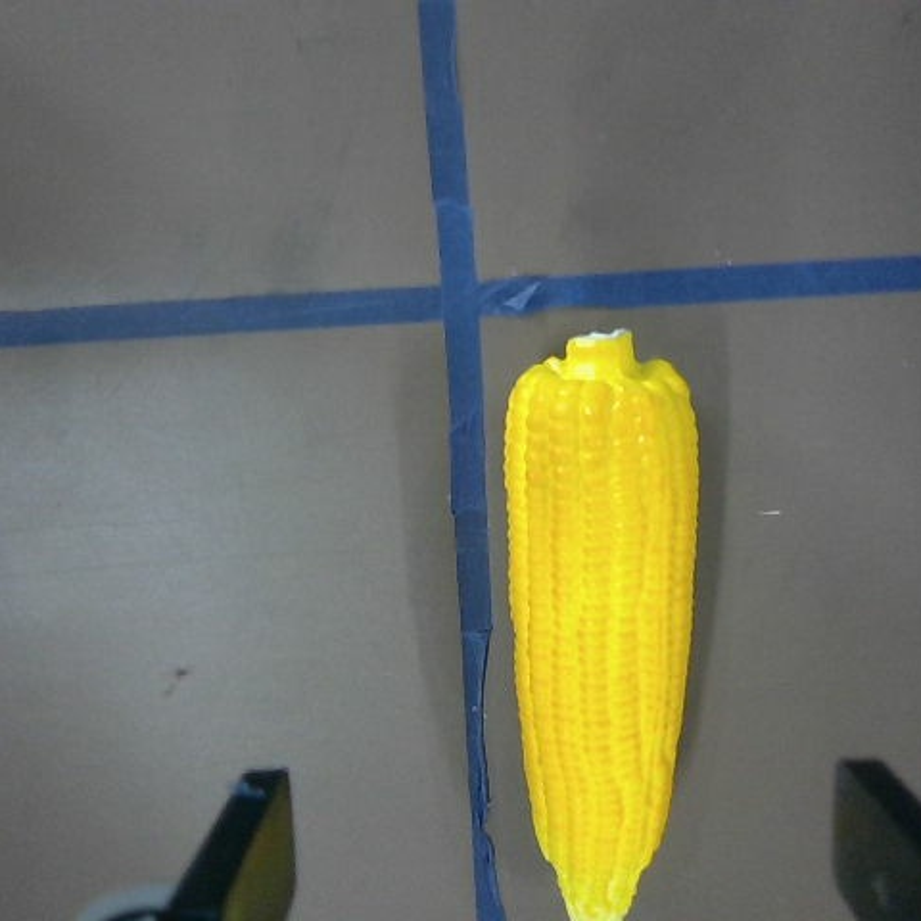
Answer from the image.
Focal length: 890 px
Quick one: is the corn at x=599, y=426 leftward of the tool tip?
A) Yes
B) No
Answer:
B
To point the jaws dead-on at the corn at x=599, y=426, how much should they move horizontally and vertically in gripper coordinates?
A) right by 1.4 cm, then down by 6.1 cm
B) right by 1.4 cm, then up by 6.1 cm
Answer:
B
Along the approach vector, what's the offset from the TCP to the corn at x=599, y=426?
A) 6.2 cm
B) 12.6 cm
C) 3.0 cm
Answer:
A
